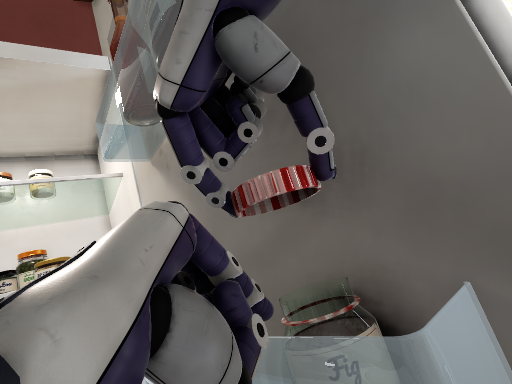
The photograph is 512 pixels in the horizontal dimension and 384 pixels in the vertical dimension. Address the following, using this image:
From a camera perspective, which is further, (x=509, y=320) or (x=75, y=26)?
(x=75, y=26)

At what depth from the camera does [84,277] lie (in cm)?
7.8

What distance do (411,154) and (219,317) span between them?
0.161 meters

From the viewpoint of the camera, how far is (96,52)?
4.451 feet

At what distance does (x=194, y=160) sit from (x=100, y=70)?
71.8 cm

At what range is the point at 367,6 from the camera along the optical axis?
20.2 centimetres

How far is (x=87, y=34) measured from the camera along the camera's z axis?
1.367 metres

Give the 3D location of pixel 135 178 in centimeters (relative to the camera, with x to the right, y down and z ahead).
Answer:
(-28.7, -3.2, 67.3)

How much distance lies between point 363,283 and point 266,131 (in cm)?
16.8

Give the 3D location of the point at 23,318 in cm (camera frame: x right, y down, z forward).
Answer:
(-5.2, 2.9, 6.4)

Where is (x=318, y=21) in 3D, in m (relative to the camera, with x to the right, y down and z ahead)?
(0.052, -0.141, 0.234)

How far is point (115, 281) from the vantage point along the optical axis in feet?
0.262

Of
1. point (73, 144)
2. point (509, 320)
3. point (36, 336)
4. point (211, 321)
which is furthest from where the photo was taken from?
point (73, 144)

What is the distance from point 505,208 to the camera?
15.4 centimetres

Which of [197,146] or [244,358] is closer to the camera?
[244,358]

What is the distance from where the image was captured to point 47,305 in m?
0.067

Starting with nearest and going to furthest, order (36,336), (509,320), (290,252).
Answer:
1. (36,336)
2. (509,320)
3. (290,252)

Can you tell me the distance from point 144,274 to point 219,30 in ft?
0.400

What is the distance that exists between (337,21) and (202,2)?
129 millimetres

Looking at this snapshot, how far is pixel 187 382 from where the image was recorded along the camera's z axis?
0.090 m

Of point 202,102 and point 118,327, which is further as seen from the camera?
point 202,102

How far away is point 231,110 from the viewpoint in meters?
0.181

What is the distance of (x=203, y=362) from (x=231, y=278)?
2.49 inches
